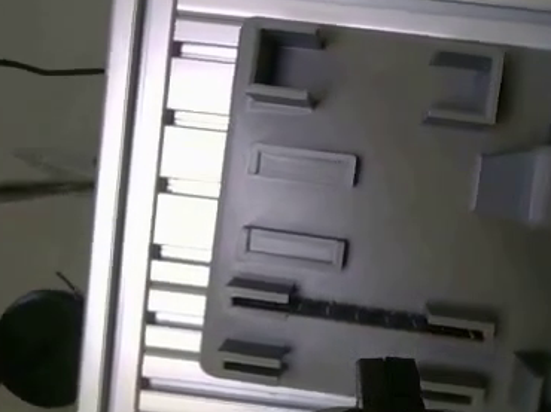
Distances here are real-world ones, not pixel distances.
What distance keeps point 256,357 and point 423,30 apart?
20.3 cm

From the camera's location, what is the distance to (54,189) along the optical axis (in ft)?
2.226

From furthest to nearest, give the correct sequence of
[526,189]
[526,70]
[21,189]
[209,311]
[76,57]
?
1. [76,57]
2. [21,189]
3. [209,311]
4. [526,70]
5. [526,189]

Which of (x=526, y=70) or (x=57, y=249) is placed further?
(x=57, y=249)

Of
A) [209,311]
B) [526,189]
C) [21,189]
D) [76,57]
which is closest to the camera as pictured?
[526,189]

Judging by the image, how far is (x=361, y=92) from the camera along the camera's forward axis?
0.323 m

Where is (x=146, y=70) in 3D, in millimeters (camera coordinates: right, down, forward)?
(-74, -78, 349)

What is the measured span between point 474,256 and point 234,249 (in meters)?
0.134

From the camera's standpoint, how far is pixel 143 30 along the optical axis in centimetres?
35.3

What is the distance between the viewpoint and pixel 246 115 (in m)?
0.333

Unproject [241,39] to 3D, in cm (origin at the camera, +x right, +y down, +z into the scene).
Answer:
(-1.8, -9.0, 31.9)

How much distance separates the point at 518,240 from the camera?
315 mm

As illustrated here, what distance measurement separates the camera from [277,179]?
0.331m

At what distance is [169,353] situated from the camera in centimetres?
35.7

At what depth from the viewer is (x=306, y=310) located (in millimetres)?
326

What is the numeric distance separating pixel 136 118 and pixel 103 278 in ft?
0.317

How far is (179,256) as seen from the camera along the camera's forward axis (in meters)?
0.355

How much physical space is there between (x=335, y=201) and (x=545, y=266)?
4.84 inches

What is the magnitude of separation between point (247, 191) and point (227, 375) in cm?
10.5

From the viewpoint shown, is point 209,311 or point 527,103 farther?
point 209,311

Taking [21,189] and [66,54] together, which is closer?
[21,189]

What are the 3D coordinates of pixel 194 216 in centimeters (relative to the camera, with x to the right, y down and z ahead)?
(-4.6, 0.6, 34.9)
